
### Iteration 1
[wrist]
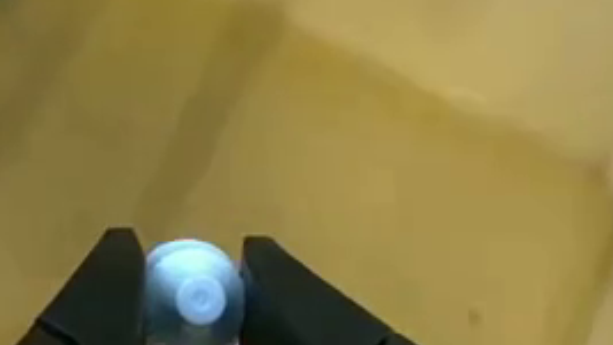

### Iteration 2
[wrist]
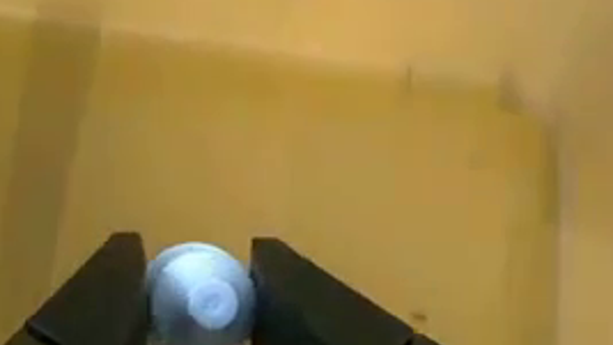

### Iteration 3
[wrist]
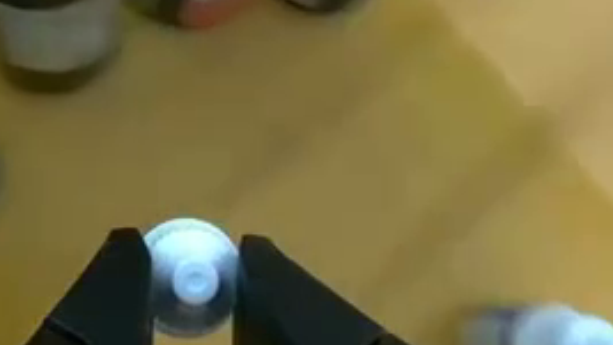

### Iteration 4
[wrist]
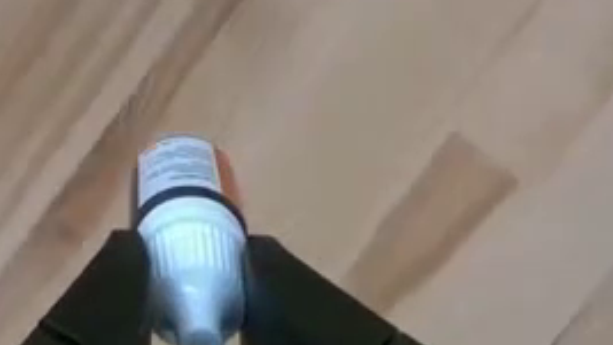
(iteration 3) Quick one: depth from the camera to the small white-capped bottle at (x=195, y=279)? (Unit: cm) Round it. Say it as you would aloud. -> Ten centimetres
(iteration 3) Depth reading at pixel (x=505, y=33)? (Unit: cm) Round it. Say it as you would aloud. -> Twenty-two centimetres
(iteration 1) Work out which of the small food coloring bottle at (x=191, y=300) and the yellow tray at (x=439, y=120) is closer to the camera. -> The small food coloring bottle
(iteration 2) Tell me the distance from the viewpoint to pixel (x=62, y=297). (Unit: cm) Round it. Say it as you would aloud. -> Eight centimetres
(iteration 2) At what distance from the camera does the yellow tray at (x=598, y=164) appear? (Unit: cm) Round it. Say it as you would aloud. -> Seventeen centimetres
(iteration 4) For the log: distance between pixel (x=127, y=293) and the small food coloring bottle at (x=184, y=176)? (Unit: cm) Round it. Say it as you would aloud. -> Three centimetres
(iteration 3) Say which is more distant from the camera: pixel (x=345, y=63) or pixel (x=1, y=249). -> Pixel (x=345, y=63)
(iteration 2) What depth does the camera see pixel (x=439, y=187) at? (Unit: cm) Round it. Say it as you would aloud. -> Sixteen centimetres
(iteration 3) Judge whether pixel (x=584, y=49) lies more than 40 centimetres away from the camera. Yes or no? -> No
